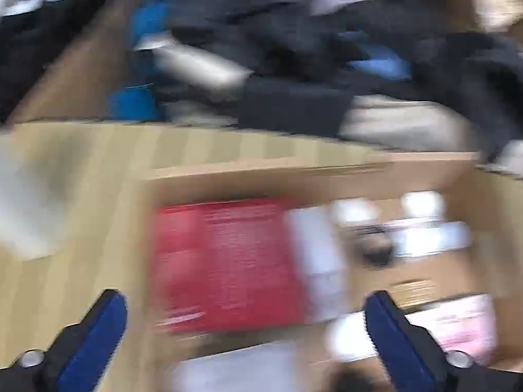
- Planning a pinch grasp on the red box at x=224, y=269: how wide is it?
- 11 cm
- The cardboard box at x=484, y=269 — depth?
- 25 cm
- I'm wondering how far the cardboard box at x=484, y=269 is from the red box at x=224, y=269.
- 25 cm
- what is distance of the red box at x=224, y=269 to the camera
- 24 cm
